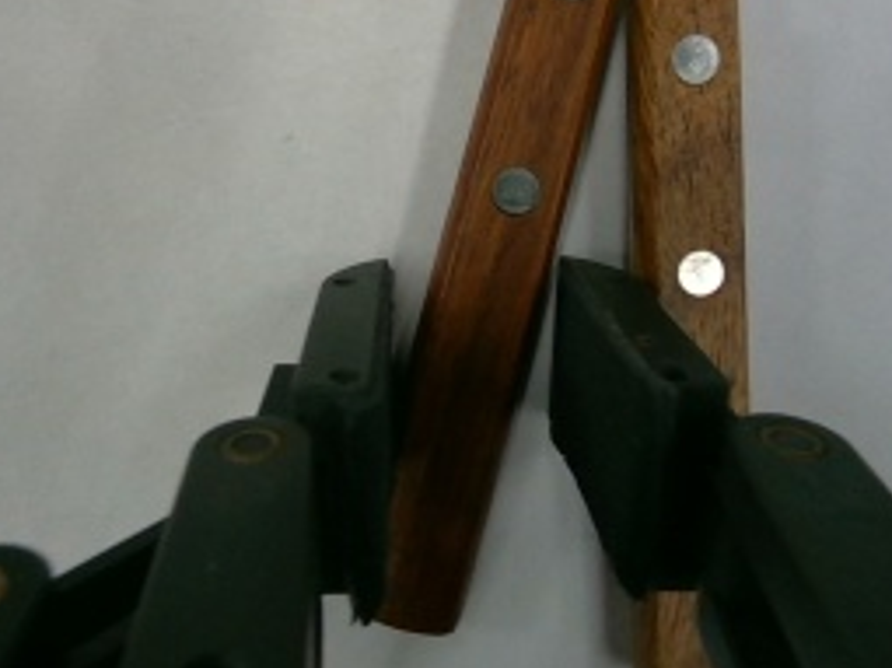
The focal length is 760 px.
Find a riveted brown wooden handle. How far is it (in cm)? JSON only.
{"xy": [554, 36], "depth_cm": 10.2}
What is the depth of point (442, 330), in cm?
10.4
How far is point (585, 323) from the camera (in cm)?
8.4
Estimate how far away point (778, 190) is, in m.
0.108
